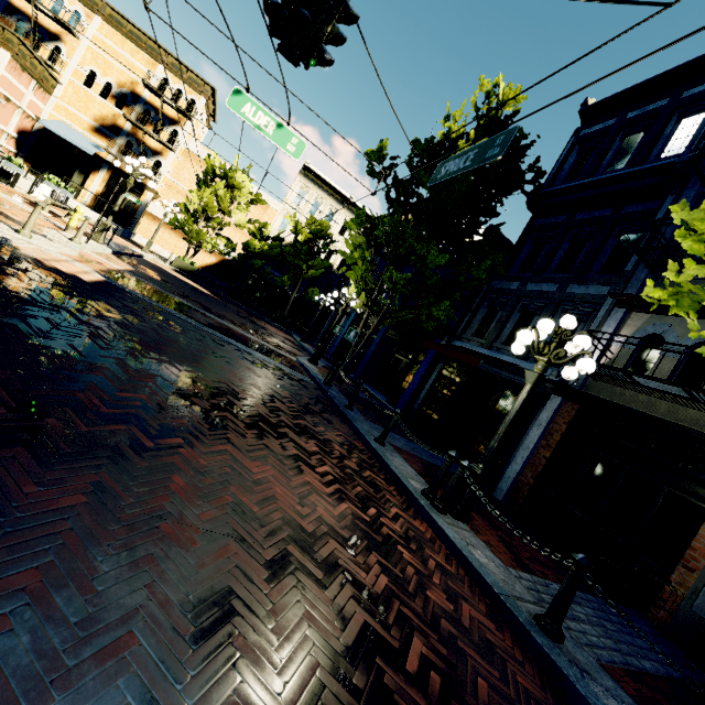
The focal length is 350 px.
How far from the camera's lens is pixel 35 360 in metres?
3.44

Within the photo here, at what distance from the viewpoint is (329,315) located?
29484mm

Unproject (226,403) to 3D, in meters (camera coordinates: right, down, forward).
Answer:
(-1.86, 0.75, 5.19)

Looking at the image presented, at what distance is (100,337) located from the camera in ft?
16.1

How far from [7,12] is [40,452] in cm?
3405

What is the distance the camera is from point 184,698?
1.53 metres

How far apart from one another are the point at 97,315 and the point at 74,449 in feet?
13.2

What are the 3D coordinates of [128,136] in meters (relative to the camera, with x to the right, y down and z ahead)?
(-15.60, -15.06, 24.53)

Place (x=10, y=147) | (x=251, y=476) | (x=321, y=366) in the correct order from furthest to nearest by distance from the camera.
(x=10, y=147)
(x=321, y=366)
(x=251, y=476)

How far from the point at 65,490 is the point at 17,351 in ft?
6.78

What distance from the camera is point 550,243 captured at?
1294 centimetres

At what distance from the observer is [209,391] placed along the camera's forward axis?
5.29 meters

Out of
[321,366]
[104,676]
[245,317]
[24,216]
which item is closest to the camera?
[104,676]

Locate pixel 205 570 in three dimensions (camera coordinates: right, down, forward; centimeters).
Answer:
(-93, 137, 222)

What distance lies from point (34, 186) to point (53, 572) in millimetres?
21921

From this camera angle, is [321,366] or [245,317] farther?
[245,317]

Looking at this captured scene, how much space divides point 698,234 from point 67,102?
33.2m

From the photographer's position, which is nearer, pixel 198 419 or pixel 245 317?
pixel 198 419

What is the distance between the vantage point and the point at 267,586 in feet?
7.74

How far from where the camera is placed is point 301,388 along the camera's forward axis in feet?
30.6

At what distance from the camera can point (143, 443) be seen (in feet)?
10.3

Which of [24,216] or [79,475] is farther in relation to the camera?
[24,216]

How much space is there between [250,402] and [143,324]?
285 cm
